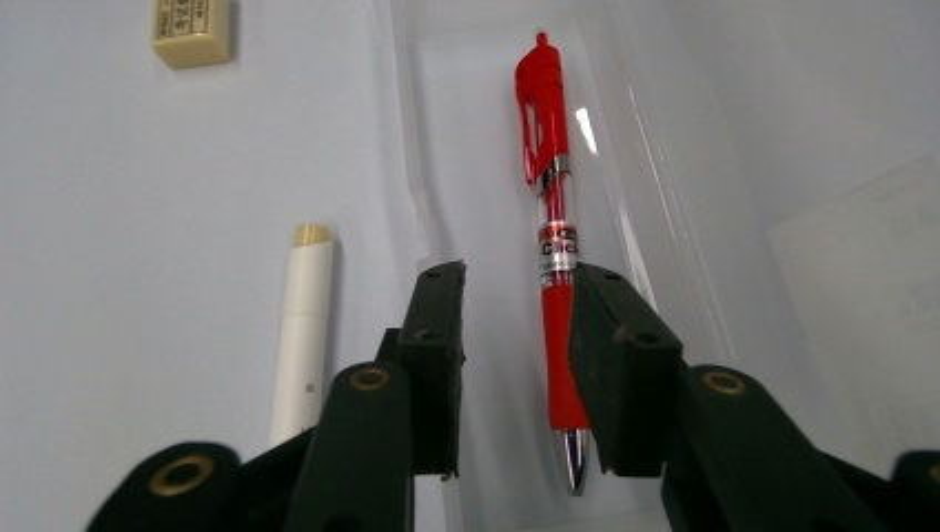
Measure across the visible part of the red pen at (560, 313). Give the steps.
Actual span ≈ 13.9 cm
Edge pixels: (536, 48), (577, 493)
Span in the image = √((577 - 536)² + (493 - 48)²) = 447 px
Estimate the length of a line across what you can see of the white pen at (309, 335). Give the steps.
Actual span ≈ 1.1 cm
Edge pixels: (282, 333), (324, 337)
Span in the image = √((324 - 282)² + (337 - 333)²) = 42 px
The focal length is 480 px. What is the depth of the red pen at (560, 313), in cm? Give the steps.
Depth = focal length × actual span / span in the image = 480 × 13.9 / 447 = 14.9 cm
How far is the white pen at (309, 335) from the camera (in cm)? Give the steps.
Depth = focal length × actual span / span in the image = 480 × 1.1 / 42 = 12.6 cm
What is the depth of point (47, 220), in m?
0.160
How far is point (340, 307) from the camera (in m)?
0.147
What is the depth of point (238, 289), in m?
0.150
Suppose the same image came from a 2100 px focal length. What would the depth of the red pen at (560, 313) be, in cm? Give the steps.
Depth = focal length × actual span / span in the image = 2100 × 13.9 / 447 = 65.3 cm
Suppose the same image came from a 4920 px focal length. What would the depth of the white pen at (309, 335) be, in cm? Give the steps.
Depth = focal length × actual span / span in the image = 4920 × 1.1 / 42 = 128.9 cm
